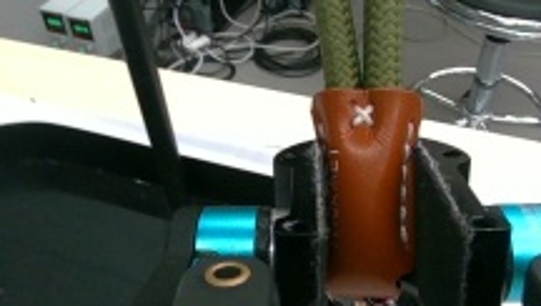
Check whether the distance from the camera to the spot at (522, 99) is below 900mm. Nope.
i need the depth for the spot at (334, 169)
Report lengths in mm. 102
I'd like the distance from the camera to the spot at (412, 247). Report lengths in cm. 9.9
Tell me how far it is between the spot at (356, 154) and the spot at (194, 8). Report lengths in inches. 67.8
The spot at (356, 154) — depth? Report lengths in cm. 10.1
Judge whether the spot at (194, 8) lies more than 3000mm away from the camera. Nope.
